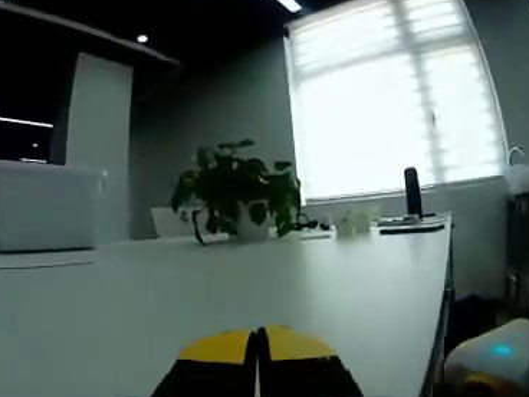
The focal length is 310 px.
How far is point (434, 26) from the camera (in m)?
1.872
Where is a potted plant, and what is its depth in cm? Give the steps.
Location: (240, 193)
Edge pixels: (173, 196), (299, 185)
Size in pixels = sqrt((299 - 173)^2 + (196 - 185)^2) = 126 px
True size: about 40.6 cm
Distance from the camera = focal length * true size / size in pixels = 310 * 40.6 / 126 = 99.9 cm
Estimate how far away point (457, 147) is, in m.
1.791
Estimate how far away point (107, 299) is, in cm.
26.2
